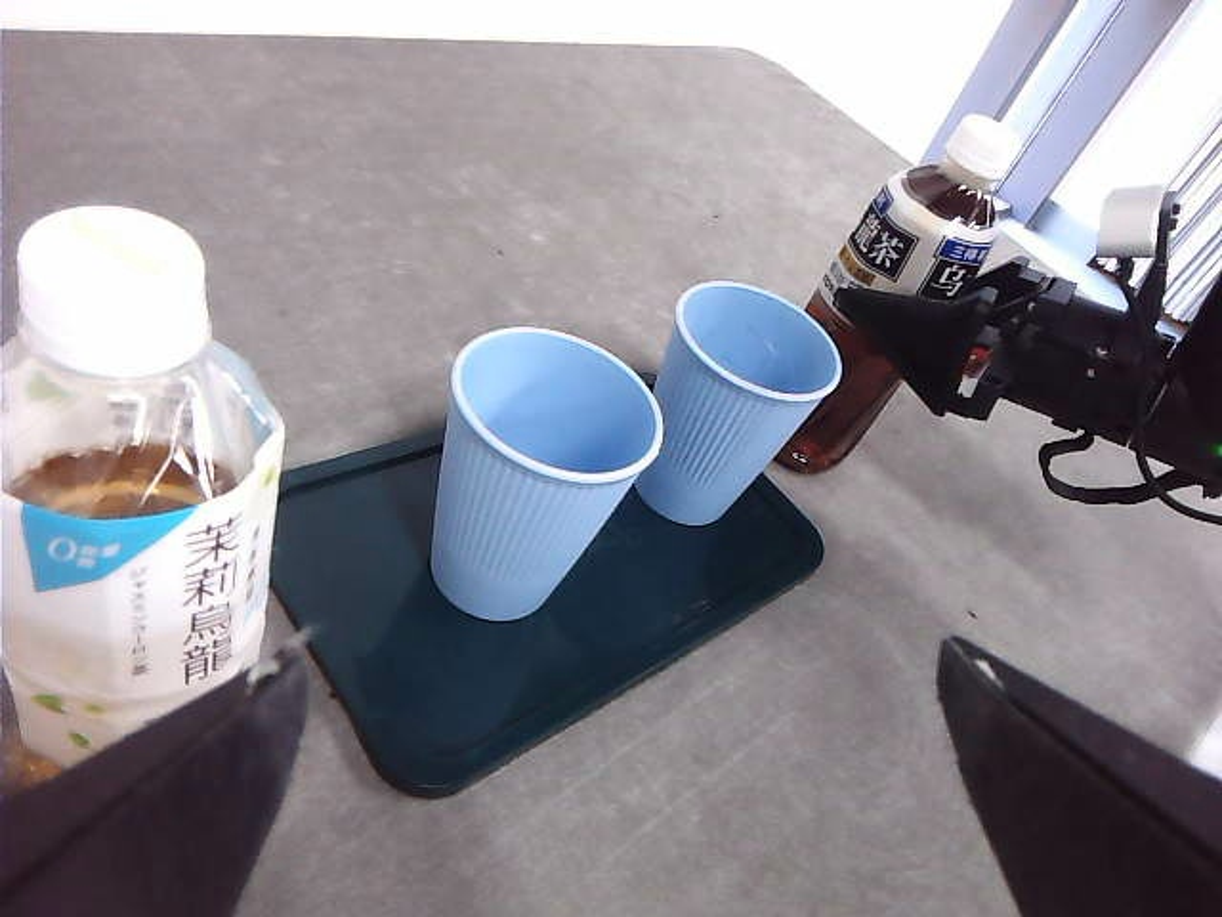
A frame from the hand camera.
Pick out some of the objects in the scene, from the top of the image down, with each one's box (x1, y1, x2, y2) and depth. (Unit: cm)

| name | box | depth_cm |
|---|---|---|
| clear plastic tea bottle | [0, 206, 283, 766] | 16.9 |
| light blue cup | [636, 281, 842, 525] | 45.1 |
| light blue cup | [430, 327, 663, 621] | 37.8 |
| dark rectangular tray | [271, 434, 823, 797] | 34.6 |

